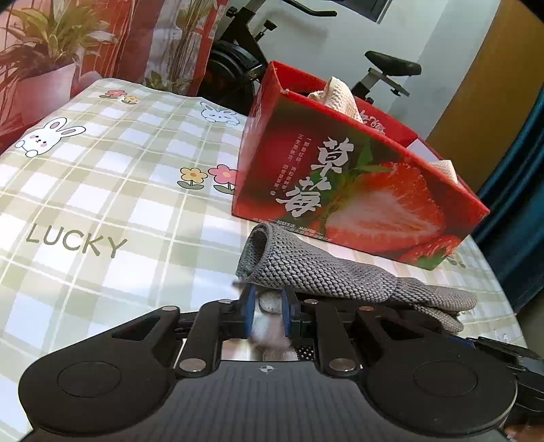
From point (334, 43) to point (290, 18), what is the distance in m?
0.256

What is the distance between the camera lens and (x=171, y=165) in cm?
26.5

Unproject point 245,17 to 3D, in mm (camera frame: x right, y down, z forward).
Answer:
(-90, -865, 767)

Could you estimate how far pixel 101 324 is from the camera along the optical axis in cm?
13.0

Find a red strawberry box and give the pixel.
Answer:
(357, 190)

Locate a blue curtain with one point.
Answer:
(520, 204)

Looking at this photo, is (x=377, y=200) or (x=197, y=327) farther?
(x=377, y=200)

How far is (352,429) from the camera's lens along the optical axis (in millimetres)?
37

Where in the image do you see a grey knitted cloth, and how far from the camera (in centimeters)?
(326, 272), 16.6 centimeters

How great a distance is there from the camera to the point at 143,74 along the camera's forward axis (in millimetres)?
526

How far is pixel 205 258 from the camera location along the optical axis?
20.0 cm

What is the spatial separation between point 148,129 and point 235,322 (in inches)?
12.13

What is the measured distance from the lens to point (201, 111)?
399 millimetres

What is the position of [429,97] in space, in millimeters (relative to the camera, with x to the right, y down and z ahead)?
(681, -555, 802)

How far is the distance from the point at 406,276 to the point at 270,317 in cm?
21.1

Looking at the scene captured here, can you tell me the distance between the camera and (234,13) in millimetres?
759

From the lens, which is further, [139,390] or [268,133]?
[268,133]

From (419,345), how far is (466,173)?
963mm

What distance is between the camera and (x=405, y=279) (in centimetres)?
22.2

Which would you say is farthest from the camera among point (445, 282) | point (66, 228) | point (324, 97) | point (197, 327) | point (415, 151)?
point (415, 151)
